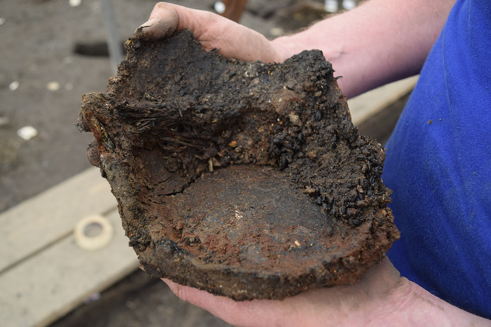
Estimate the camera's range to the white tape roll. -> 1.45 m
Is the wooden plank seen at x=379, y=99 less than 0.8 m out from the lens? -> No
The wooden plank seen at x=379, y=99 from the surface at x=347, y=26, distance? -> 0.63 m
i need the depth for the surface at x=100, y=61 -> 2.15 m
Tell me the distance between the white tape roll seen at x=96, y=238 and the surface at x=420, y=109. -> 0.83 m
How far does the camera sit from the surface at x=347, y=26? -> 1.15 m
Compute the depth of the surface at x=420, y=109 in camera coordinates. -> 1.01 m
